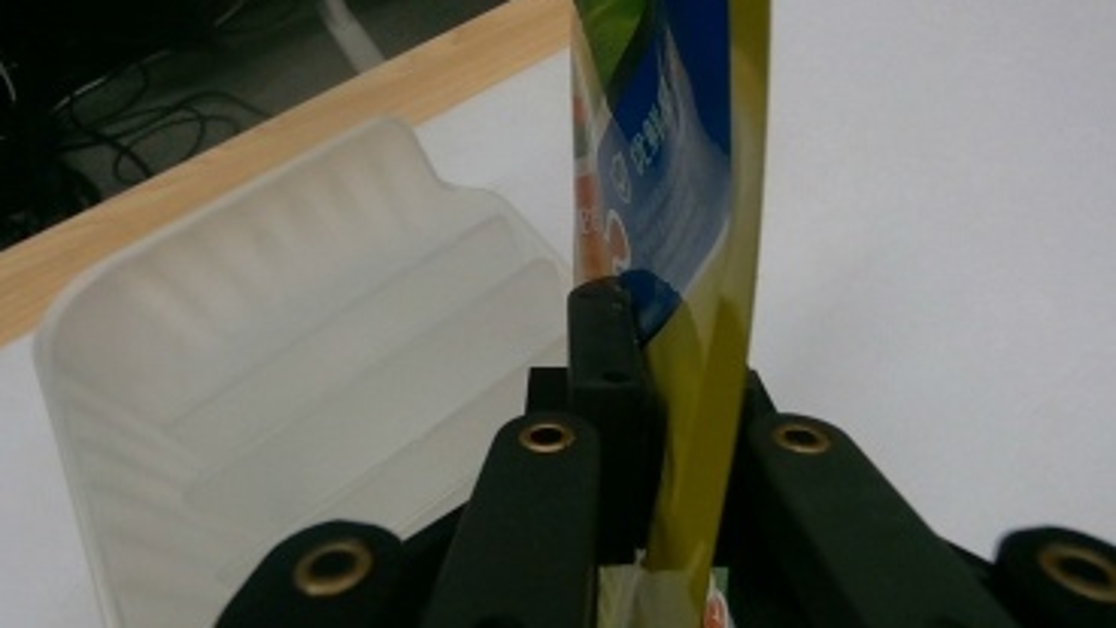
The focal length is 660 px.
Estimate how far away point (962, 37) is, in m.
0.337
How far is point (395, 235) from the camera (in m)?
0.246
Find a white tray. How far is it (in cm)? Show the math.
Location: (283, 362)
Edges: (78, 499), (539, 237)
Size in pixels = √((539 - 78)² + (499 - 237)²) = 530 px
Real size ≈ 18.9 cm
Distance = focal length × real size / size in pixels = 660 × 18.9 / 530 = 23.5 cm
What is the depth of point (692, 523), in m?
0.075
